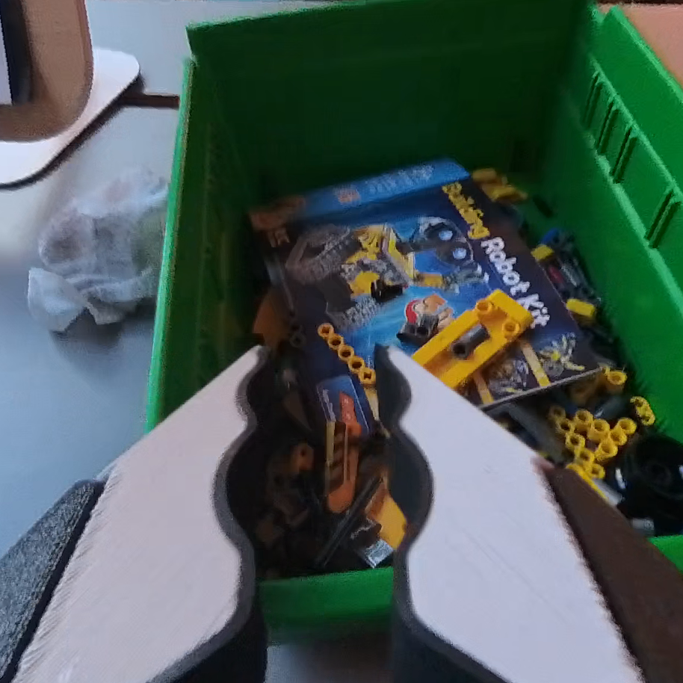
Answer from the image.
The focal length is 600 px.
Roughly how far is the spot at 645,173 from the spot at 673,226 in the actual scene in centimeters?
about 3.4 centimeters

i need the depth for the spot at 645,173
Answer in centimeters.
about 28.4 centimeters

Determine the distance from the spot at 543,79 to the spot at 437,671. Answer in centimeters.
about 36.3 centimeters

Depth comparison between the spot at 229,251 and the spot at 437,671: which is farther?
the spot at 229,251

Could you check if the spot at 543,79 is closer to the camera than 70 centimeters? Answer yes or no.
yes

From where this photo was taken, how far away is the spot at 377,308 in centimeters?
about 29.2 centimeters

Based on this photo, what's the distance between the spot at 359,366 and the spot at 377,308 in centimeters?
about 3.4 centimeters

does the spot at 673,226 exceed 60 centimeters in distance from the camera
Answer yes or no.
no

